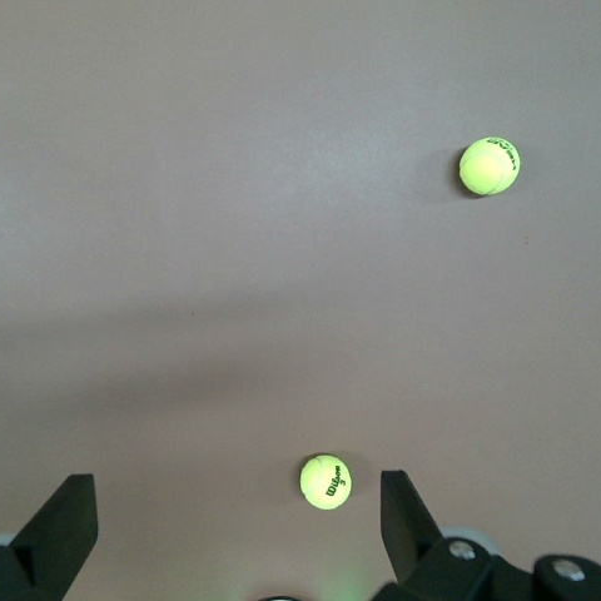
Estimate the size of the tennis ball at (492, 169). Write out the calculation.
Actual size ≈ 6.5 cm
Endpoints: (469, 146), (508, 185)
Apparent size = sqrt((508 - 469)^2 + (185 - 146)^2) = 55 px
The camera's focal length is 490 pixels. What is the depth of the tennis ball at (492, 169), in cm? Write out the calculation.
Depth = focal length * actual size / apparent size = 490 * 6.5 / 55 = 57.9 cm
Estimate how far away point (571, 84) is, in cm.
59.9
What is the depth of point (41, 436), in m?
0.690
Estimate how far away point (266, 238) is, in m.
0.638
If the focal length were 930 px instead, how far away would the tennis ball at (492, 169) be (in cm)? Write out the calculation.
Depth = focal length * actual size / apparent size = 930 * 6.5 / 55 = 109.9 cm
